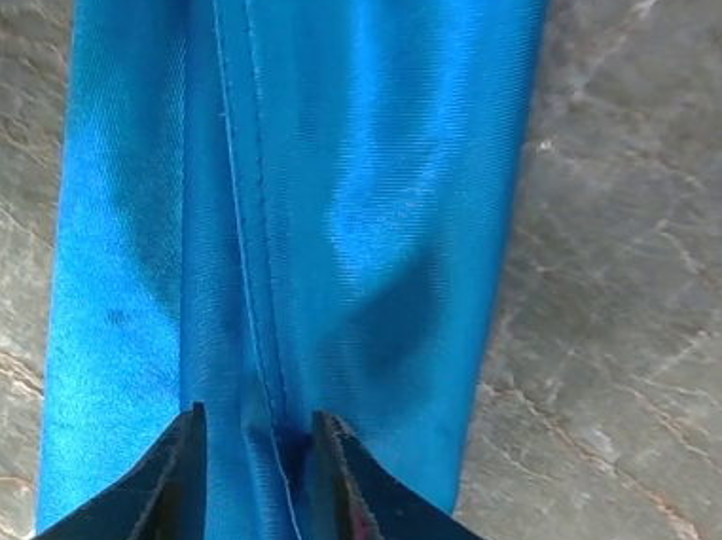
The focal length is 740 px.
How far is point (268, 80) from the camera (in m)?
0.133
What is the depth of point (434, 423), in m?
0.161
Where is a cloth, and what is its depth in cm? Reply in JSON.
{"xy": [306, 44], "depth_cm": 13.1}
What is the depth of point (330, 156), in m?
0.138
